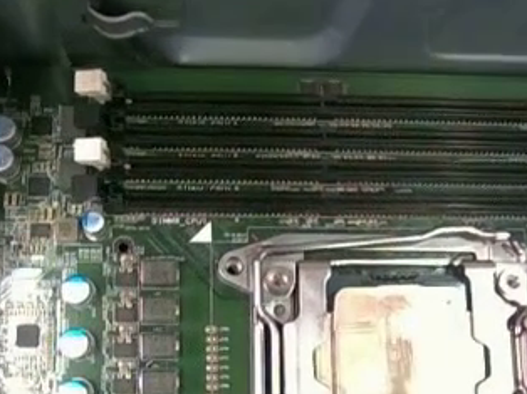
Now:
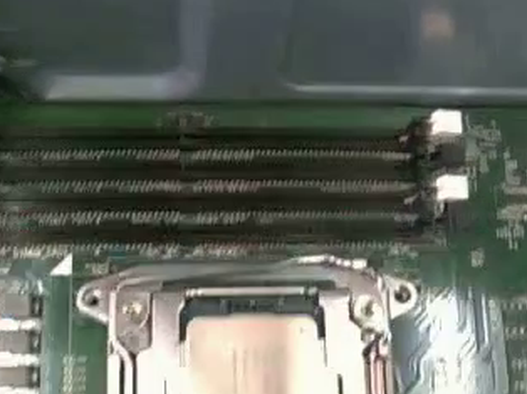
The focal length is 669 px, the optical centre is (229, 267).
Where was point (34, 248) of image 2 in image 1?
[173, 215]
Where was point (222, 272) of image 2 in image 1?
[365, 242]
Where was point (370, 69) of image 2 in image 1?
[519, 37]
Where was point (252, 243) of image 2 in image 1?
[392, 214]
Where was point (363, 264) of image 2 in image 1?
[506, 236]
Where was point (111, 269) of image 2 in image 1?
[251, 237]
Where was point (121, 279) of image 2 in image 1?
[264, 248]
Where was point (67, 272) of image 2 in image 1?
[207, 240]
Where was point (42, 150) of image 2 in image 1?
[179, 114]
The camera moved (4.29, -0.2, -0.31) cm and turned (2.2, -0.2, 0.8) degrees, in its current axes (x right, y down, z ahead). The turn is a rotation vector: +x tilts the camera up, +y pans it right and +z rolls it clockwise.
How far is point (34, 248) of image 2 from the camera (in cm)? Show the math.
Match in image 1: (173, 215)
Lens distortion: small
Corrected for the turn = (173, 215) rotated by (-2.2, 0.2, -0.8) degrees = (175, 242)
Parallax in x = 175 - 34 = 141 px
Pixels from centre = 175 - 229 = -54 px
Depth = (focal length * move right - pixels from centre * move ahead) / parallax = (669 * 4.29 - (-54) * (-0.31)) / 141 = (2870.01 - 16.74) / 141 = 2853.27 / 141 = 20.2 cm
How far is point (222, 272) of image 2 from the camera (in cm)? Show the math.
Match in image 1: (365, 242)
Lens distortion: small
Corrected for the turn = (365, 242) rotated by (-2.2, 0.2, -0.8) degrees = (367, 266)
Parallax in x = 367 - 222 = 145 px
Pixels from centre = 367 - 229 = 138 px
Depth = (focal length * move right - pixels from centre * move ahead) / parallax = (669 * 4.29 - 138 * (-0.31)) / 145 = (2870.01 - (-42.78)) / 145 = 2912.79 / 145 = 20.1 cm
